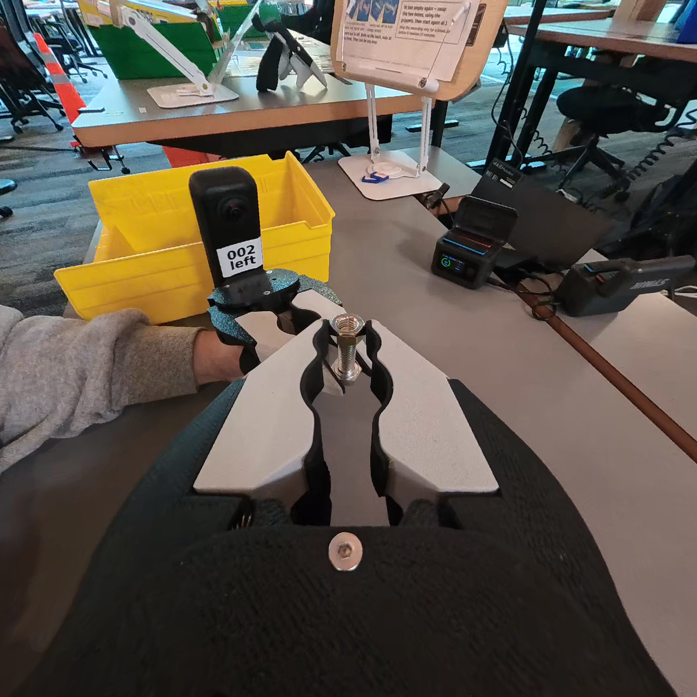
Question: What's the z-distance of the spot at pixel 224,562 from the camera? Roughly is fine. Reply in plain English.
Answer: It's roughly 2 inches from the lens.

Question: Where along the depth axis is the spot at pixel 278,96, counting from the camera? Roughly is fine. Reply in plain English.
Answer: Roughly 26 inches from the viewpoint.

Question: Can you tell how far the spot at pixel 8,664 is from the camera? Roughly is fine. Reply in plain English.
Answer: Estimated at 7 inches.

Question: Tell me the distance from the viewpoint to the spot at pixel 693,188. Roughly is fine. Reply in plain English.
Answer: Close to 43 inches.

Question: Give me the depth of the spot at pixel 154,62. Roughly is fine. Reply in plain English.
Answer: That's 31 inches.

